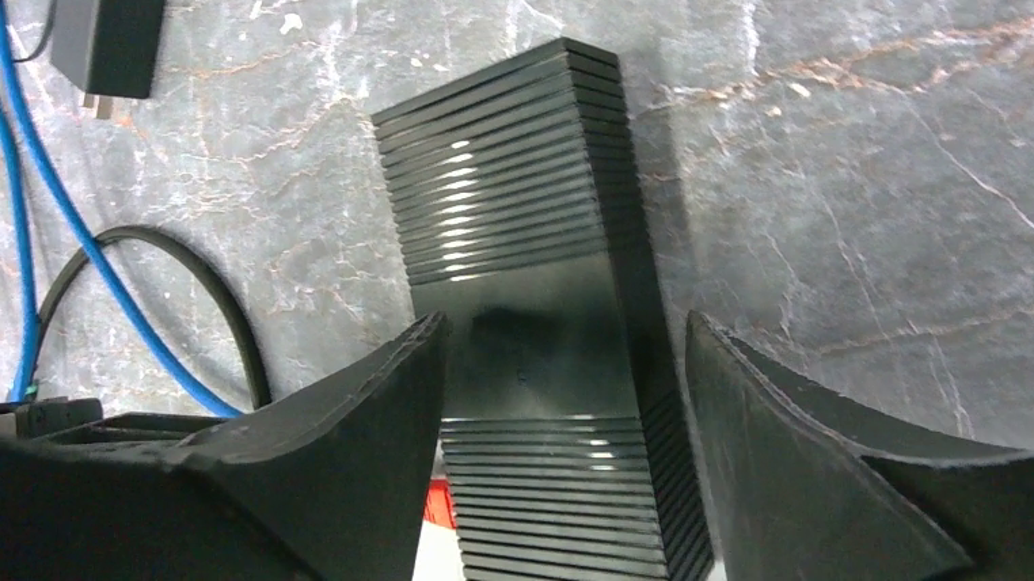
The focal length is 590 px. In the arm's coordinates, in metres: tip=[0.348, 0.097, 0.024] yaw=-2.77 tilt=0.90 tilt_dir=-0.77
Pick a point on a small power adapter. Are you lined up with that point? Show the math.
Small power adapter: at (109, 7)
Going straight down, the gripper lands at: (568, 324)
Error right in the image ≈ -0.215 m
Error up in the image ≈ 0.114 m
Image right, in the arm's axes = (cos(yaw), sin(yaw)) = (cos(-2.77), sin(-2.77)) = (-0.932, -0.363)
Image up, in the arm's axes = (-sin(yaw), cos(yaw)) = (0.363, -0.932)
Move = error right × image right + error up × image up = -0.215 × (-0.932, -0.363) + 0.114 × (0.363, -0.932) = (0.242, -0.028) m
Goal = tip + move = (0.348, 0.097) + (0.242, -0.028) = (0.590, 0.069) m
Distance to move = √(0.242² + (-0.028)²) = 0.244 m
Lined up (within 0.02 m)? 0.244 ≥ 0.02, so no
